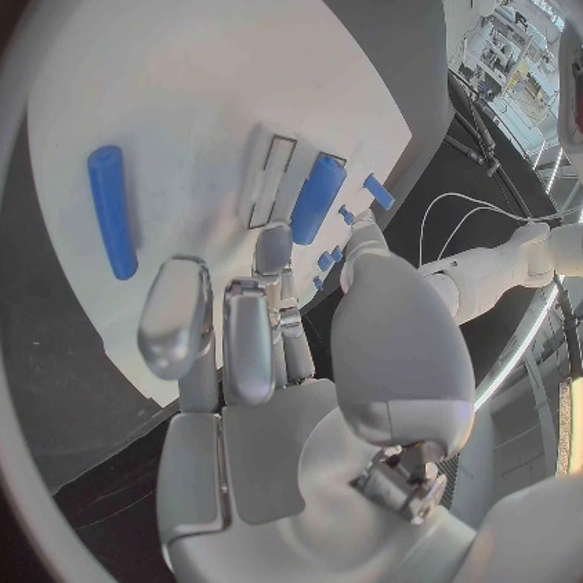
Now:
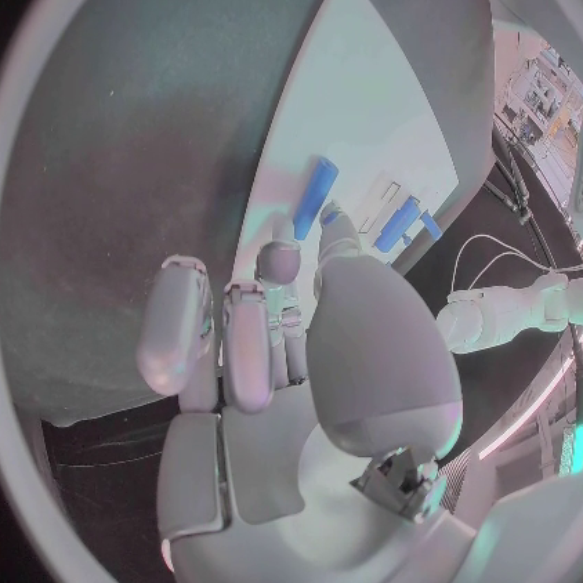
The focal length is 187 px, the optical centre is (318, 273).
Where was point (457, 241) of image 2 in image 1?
[420, 206]
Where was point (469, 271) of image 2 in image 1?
[436, 237]
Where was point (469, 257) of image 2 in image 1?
[435, 221]
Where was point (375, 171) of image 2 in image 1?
[239, 133]
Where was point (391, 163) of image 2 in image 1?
[272, 112]
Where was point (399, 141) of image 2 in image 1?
[274, 72]
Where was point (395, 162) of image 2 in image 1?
[281, 109]
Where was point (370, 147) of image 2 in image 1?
[207, 94]
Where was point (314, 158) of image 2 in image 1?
[101, 158]
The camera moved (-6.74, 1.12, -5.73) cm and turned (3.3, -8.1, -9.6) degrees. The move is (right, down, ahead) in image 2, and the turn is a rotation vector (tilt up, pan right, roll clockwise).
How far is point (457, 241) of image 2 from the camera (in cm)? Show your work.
Same point in image 1: (420, 206)
Lens distortion: too large to triangulate
Depth ≈ 64.3 cm
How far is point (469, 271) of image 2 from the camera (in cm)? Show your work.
Same point in image 1: (436, 237)
Lens distortion: too large to triangulate
Depth ≈ 64.1 cm
